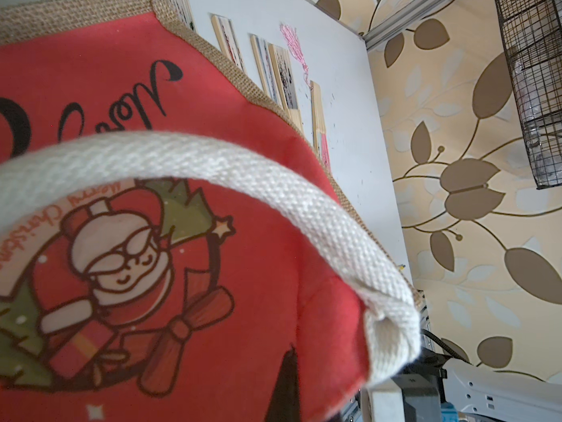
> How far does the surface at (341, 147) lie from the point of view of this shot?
23 in, roughly.
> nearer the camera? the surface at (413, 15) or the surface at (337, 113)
The surface at (337, 113).
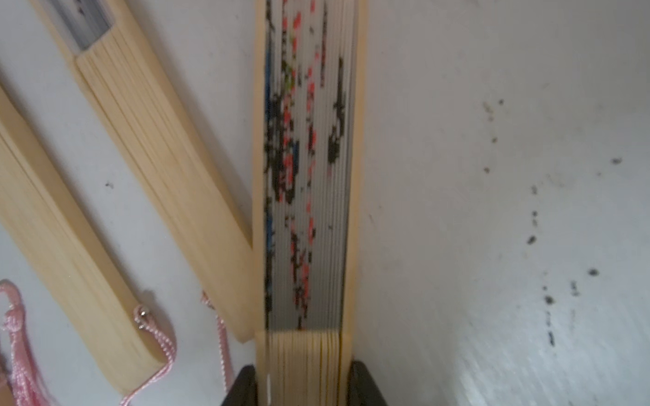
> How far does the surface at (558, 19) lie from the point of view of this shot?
3 in, roughly.
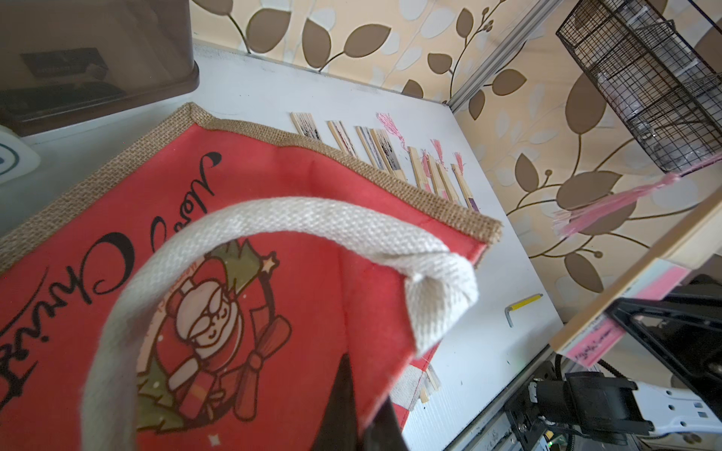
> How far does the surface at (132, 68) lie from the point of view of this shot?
8 in, roughly.
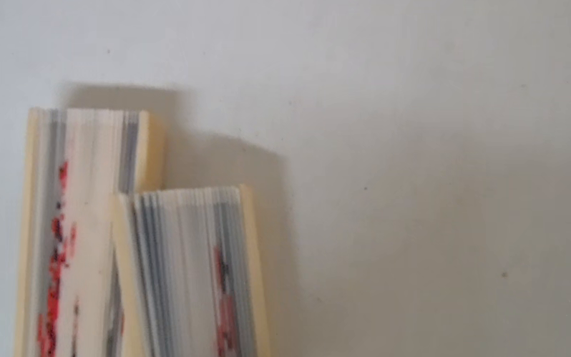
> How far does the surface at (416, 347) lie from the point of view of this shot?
4 in, roughly.
